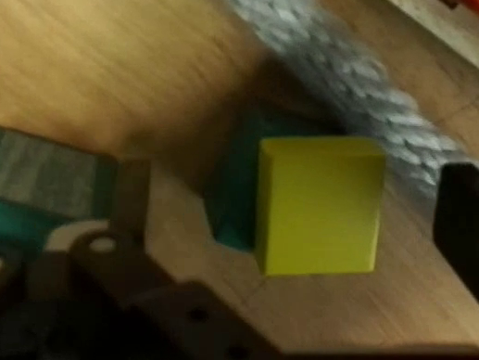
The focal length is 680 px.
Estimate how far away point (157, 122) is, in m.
0.18
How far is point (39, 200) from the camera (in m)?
0.15
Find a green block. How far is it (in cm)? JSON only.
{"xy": [229, 193], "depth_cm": 17.0}
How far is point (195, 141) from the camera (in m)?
0.19
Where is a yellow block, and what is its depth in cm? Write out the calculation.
Pixel: (320, 198)
Endpoints: (317, 274), (323, 137)
Size in pixels = √((323 − 317)² + (274 − 137)²) = 137 px
Physical size ≈ 3.2 cm
Depth = focal length × physical size ÷ size in pixels = 680 × 3.2 ÷ 137 = 15.9 cm
